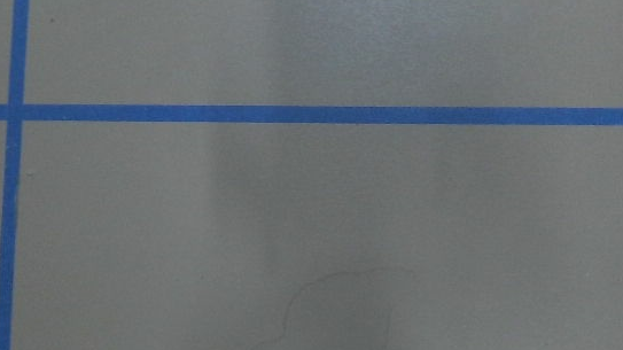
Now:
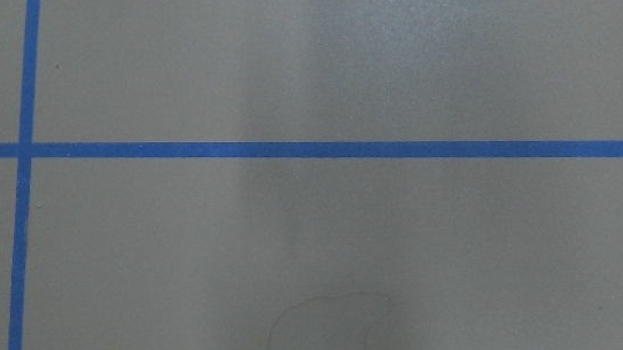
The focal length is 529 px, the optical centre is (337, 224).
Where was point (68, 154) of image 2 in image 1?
[62, 117]
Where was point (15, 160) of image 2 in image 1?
[4, 123]
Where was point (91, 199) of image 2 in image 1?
[88, 166]
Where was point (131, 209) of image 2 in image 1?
[132, 178]
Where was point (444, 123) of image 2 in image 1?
[472, 88]
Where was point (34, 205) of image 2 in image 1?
[25, 173]
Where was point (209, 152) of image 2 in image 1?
[218, 116]
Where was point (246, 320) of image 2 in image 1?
[258, 298]
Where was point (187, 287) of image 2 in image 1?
[194, 262]
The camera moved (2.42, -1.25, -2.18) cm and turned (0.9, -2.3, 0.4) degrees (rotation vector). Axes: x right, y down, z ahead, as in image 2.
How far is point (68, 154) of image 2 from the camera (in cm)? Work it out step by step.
Same point in image 1: (62, 117)
Lens distortion: small
Without the rotation = (62, 117) rotated by (-0.9, 2.3, -0.4) degrees = (89, 129)
Shift in y = 129 - 154 = -25 px
Pixels from centre = 129 - 224 = -95 px
Depth = (focal length · move down - pixels from centre · move ahead) / shift = (529 · (-1.25) - (-95) · (-2.18)) / (-25) = (-661.25 - 207.1) / (-25) = -868.35 / (-25) = 34.7 cm
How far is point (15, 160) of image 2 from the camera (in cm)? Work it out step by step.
Same point in image 1: (4, 123)
Lens distortion: small
Without the rotation = (4, 123) rotated by (-0.9, 2.3, -0.4) degrees = (33, 136)
Shift in y = 136 - 160 = -24 px
Pixels from centre = 136 - 224 = -88 px
Depth = (focal length · move down - pixels from centre · move ahead) / shift = (529 · (-1.25) - (-88) · (-2.18)) / (-24) = (-661.25 - 191.84) / (-24) = -853.09 / (-24) = 35.5 cm
